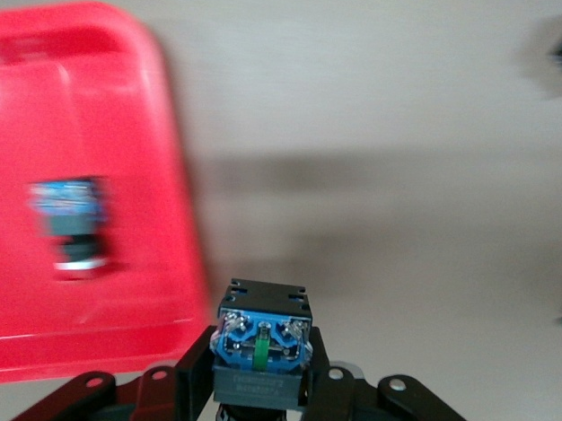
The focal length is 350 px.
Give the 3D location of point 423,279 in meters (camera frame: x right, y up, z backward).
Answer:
(0.118, -0.057, -0.287)

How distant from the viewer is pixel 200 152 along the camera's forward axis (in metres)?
0.261

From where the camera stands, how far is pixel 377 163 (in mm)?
262

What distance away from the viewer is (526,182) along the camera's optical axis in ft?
0.866

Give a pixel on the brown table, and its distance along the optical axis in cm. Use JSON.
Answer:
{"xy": [379, 173], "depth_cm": 26.4}

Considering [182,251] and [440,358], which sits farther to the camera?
[440,358]

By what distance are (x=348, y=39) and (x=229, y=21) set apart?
83mm

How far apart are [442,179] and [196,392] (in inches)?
8.94

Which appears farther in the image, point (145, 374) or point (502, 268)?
point (502, 268)

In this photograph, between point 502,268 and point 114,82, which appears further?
point 502,268

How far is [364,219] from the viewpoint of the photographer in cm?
27.4

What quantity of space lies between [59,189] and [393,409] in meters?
0.248

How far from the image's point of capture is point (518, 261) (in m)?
0.281

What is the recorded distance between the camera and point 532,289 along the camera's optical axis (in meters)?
0.288

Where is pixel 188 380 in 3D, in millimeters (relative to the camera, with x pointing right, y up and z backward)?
(-31, -57, -115)

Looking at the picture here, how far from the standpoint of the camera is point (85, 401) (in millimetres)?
99

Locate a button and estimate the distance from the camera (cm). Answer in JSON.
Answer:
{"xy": [261, 343], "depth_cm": 12.1}

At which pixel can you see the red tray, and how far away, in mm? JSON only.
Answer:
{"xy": [127, 111], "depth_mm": 252}

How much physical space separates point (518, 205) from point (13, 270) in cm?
41.4

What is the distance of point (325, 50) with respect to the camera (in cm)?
24.1
